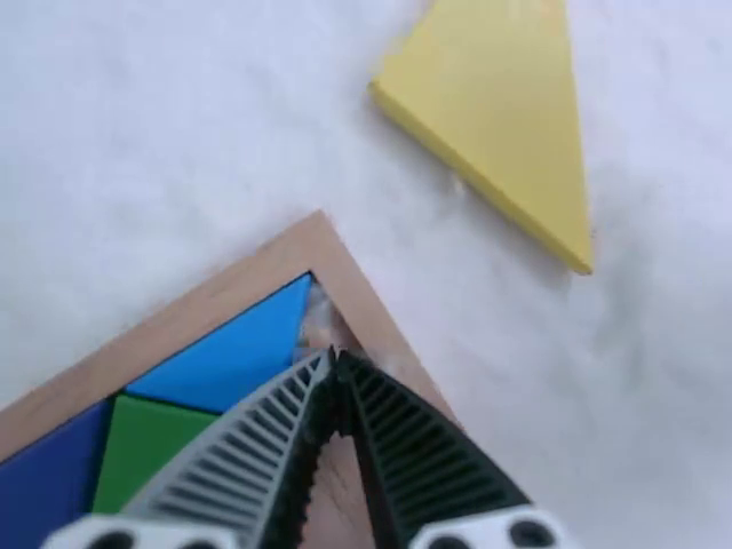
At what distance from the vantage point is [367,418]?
10.5cm

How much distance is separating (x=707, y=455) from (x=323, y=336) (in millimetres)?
97

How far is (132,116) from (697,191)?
0.128 metres

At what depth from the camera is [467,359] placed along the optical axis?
12.1 cm

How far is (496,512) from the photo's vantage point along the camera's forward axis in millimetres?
82

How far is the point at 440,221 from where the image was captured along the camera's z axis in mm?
118

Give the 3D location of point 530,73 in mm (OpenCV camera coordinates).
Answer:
(39, -43, 117)

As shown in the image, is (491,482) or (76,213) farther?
(76,213)

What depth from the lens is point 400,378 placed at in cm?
11.9

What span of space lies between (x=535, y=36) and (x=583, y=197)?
0.123ft

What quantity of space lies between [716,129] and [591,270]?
0.042m

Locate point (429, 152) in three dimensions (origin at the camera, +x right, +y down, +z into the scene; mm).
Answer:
(17, -26, 119)

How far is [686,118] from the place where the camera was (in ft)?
0.383

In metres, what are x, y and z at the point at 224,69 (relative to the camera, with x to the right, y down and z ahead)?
(-0.028, -0.043, 0.113)

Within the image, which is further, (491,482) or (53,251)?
(53,251)

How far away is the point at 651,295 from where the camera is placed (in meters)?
0.122

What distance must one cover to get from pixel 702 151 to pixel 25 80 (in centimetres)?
15.1

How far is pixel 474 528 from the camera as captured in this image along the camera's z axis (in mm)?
77

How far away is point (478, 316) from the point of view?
0.394ft

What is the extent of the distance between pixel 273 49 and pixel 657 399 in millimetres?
118
